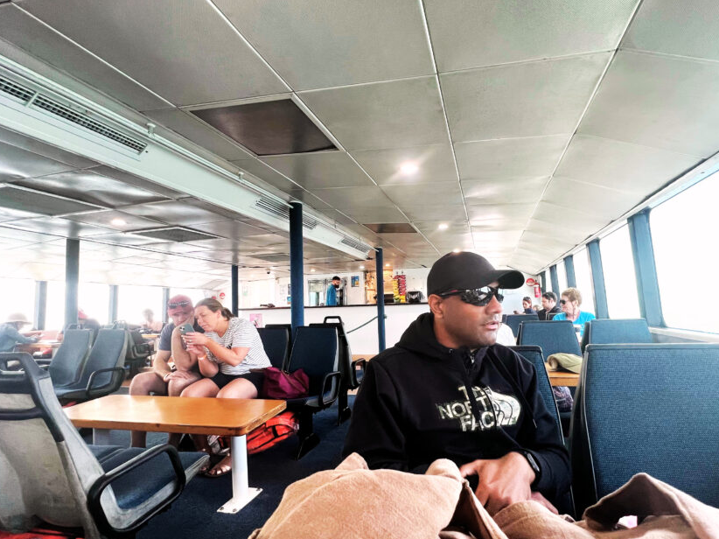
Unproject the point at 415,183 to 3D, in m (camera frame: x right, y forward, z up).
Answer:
(0.71, 4.36, 1.04)

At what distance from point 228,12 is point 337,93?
2.68 feet

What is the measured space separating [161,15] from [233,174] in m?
2.38

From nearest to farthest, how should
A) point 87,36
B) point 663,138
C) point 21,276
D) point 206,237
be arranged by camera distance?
1. point 87,36
2. point 663,138
3. point 206,237
4. point 21,276

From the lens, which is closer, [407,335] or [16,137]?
[407,335]

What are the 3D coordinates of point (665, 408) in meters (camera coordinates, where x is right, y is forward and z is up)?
(1.02, 1.11, -0.46)

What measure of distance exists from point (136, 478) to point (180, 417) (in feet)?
1.22

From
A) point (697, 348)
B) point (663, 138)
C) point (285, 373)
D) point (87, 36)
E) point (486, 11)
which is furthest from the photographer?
point (285, 373)

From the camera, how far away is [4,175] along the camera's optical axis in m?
3.64

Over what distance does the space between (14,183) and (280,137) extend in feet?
8.87

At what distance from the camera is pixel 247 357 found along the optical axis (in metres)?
3.23

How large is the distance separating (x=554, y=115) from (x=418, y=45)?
132 centimetres

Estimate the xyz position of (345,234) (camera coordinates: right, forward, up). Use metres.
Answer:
(-0.22, 7.41, 0.71)

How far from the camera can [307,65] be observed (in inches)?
89.6

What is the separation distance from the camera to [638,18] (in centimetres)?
166

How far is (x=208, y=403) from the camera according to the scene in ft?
8.12

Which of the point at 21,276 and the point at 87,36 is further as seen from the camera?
the point at 21,276

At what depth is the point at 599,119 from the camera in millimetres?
2594

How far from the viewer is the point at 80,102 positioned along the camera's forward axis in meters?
2.79

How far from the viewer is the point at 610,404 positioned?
1136 mm

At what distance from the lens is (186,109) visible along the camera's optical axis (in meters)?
2.91

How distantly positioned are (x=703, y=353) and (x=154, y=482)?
2.36 meters
